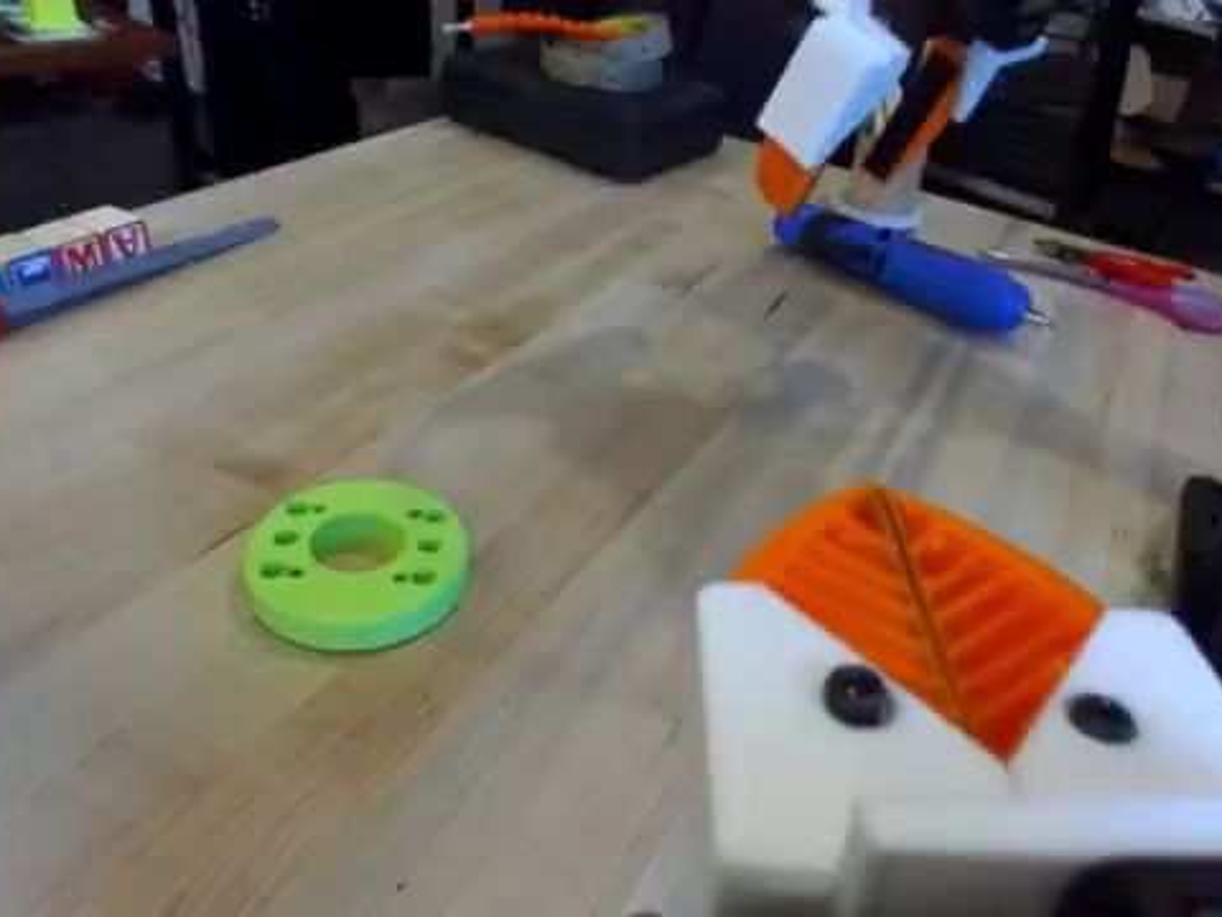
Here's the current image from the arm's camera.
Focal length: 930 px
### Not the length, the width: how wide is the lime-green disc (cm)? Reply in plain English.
The lime-green disc is approximately 8.6 centimetres in width.

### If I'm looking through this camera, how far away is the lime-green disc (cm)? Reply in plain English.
From where the picture was taken, the lime-green disc is about 40.2 centimetres away.

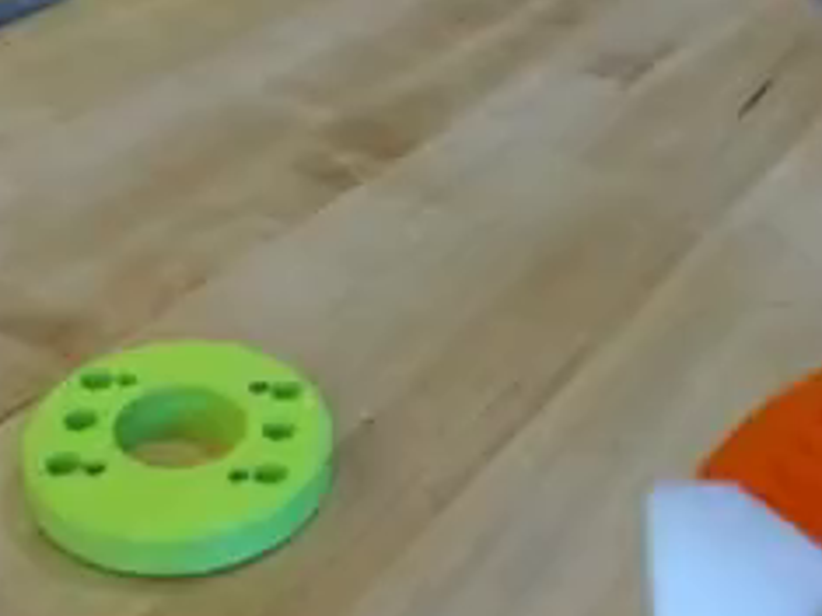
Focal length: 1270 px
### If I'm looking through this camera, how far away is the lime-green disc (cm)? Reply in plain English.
From where the picture was taken, the lime-green disc is about 40.2 centimetres away.

